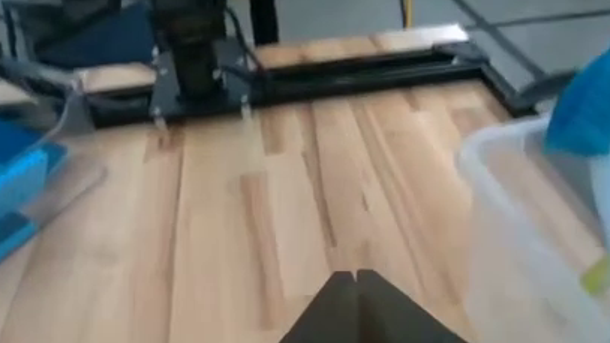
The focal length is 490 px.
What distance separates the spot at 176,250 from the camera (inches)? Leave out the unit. 17.5
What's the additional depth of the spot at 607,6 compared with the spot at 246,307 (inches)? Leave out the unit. 98.9
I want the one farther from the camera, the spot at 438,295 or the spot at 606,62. spot at 438,295
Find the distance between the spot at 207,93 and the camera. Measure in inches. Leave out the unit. 24.2
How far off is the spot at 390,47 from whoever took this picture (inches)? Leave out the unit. 28.7
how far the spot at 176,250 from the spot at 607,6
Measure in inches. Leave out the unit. 129.1
